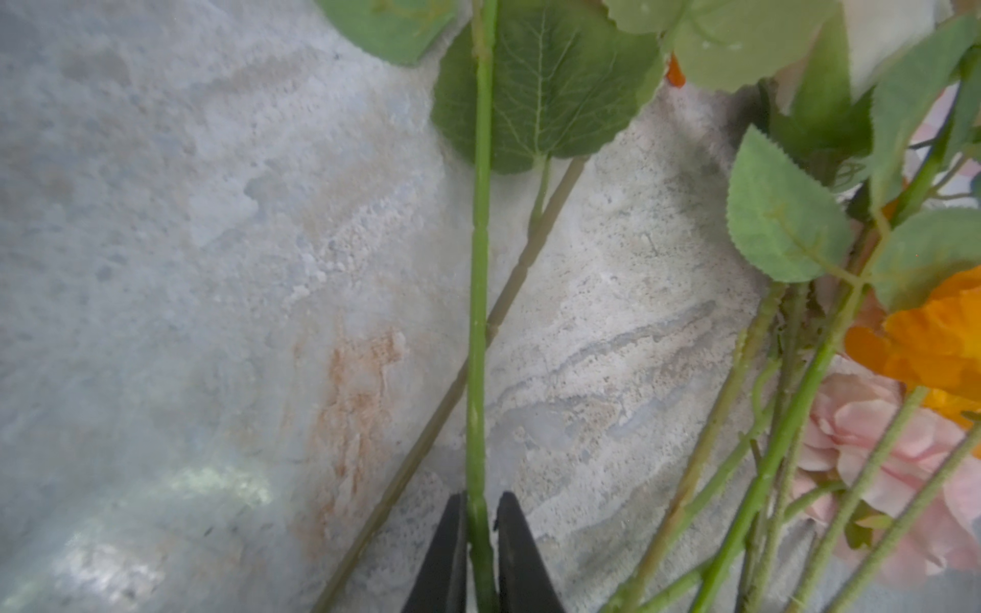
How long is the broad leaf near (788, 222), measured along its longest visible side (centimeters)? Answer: approx. 4.5 centimeters
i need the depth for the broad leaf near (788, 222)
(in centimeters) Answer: approx. 12.0 centimeters
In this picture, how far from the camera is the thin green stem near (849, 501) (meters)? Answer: approx. 0.126 meters
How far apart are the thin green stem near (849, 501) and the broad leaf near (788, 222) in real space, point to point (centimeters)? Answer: approx. 9.8 centimeters
